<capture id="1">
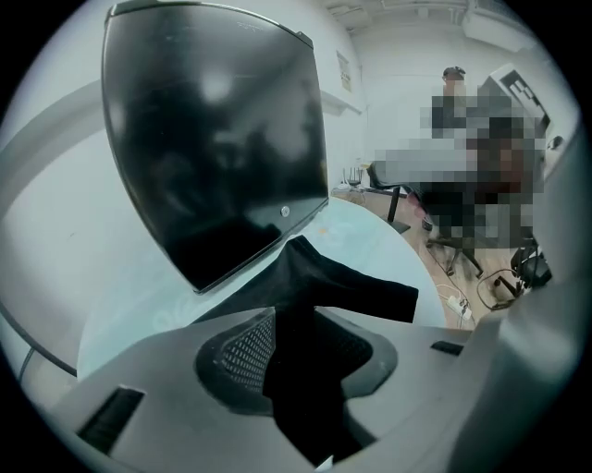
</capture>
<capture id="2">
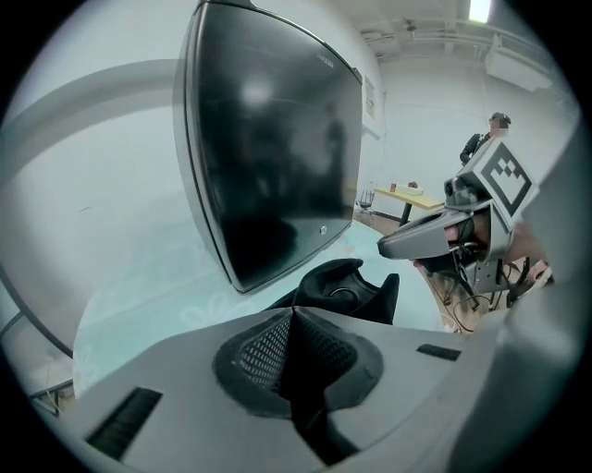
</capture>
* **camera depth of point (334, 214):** 0.33 m.
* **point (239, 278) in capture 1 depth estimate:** 0.24 m.
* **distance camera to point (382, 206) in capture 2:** 2.38 m.
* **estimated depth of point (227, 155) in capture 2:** 0.13 m.
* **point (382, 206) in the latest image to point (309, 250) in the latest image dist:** 2.70 m.
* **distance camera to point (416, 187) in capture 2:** 1.21 m.
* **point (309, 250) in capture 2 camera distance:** 0.30 m.
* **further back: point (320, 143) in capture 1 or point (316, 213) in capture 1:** Point (316, 213) in capture 1.
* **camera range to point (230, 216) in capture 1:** 0.19 m.
